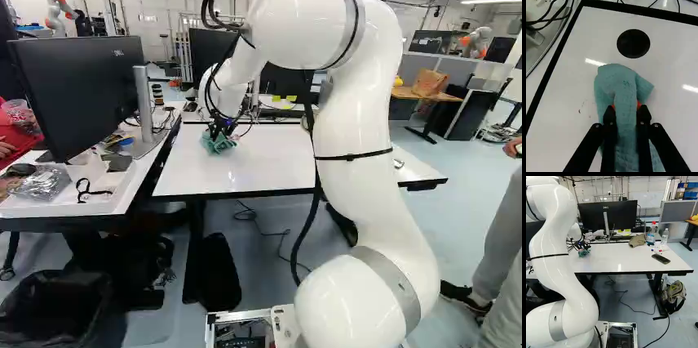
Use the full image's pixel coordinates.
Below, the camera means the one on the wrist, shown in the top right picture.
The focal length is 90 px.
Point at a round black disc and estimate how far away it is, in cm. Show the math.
Position in the image: (633, 43)
Endpoints: (616, 43), (650, 43)
Size in the image = 650 - 616 = 34 px
Actual size ≈ 8.9 cm
Depth = focal length × actual size / size in the image = 90 × 8.9 / 34 = 23.6 cm
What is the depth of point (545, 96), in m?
0.22
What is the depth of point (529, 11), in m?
0.35
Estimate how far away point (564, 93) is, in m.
0.22
